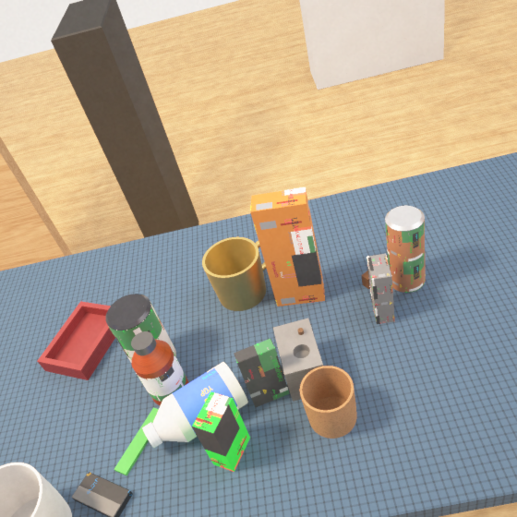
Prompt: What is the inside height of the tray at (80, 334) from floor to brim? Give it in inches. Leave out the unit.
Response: 0.7

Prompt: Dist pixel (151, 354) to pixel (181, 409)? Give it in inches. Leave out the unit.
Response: 3.2

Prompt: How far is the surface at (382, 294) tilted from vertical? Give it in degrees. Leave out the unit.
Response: 0

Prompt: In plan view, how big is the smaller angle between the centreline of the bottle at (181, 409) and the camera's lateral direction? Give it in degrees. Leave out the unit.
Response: 31

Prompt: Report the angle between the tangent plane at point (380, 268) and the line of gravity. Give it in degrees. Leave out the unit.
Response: 90

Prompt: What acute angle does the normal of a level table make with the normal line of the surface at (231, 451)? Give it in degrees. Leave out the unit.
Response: 90

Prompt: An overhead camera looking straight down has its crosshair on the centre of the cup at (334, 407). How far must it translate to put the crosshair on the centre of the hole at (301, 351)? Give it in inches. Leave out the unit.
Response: 2.7

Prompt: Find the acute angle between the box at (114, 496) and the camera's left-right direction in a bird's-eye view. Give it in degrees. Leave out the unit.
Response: 26

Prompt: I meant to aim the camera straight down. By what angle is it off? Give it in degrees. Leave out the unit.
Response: 48

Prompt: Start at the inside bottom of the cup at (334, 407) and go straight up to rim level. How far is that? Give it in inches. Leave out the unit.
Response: 2.5

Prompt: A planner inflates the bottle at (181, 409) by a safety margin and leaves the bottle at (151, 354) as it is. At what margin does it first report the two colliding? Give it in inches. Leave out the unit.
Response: 0.6

